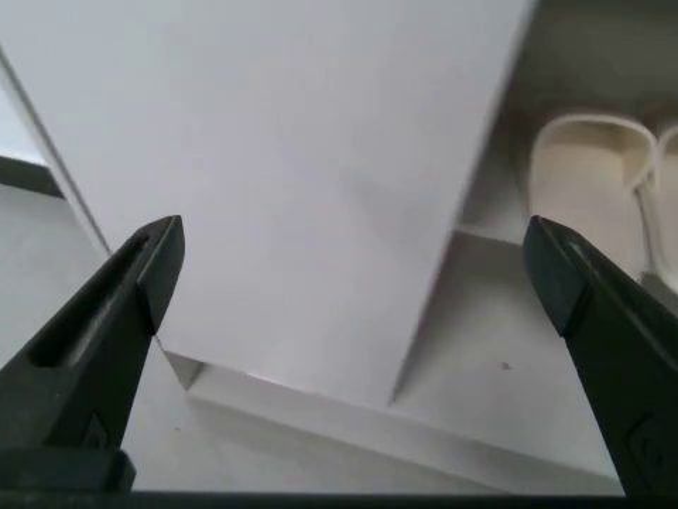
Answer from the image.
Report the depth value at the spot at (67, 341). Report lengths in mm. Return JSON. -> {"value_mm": 83}
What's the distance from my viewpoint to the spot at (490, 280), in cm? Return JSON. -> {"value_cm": 59.9}
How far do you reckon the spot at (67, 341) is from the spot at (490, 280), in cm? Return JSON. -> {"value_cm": 57.1}
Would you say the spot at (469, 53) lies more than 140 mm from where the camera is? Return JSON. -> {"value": true}
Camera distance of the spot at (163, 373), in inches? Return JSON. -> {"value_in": 26.3}
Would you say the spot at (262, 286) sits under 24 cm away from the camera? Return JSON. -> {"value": false}
